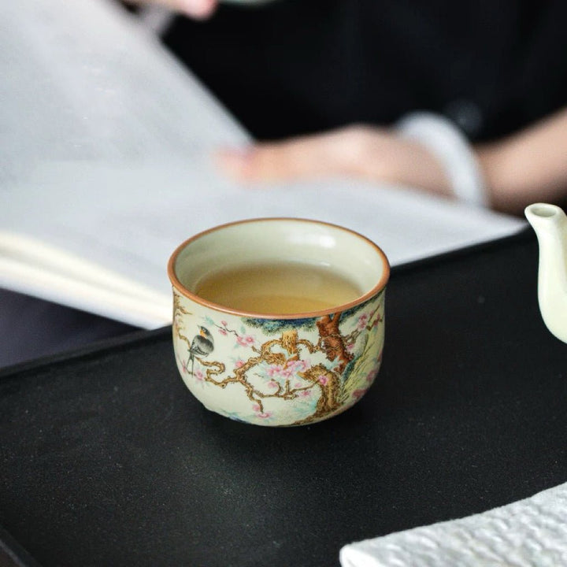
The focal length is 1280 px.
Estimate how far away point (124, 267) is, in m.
0.54
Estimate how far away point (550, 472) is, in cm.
41.3
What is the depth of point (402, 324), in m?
0.50
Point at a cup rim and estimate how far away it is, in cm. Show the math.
Location: (277, 316)
Opposite edges: (167, 270), (389, 273)
Span in the image = sqrt((389 - 167)^2 + (273 - 270)^2) = 222 px
Real span: about 7.2 cm
Depth = focal length * real span / span in the image = 1280 * 7.2 / 222 = 41.5 cm
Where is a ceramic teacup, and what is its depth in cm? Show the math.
Location: (278, 341)
Opposite edges: (174, 324), (383, 319)
Span in the image = sqrt((383 - 174)^2 + (324 - 319)^2) = 209 px
Real span: about 6.8 cm
Depth = focal length * real span / span in the image = 1280 * 6.8 / 209 = 41.6 cm
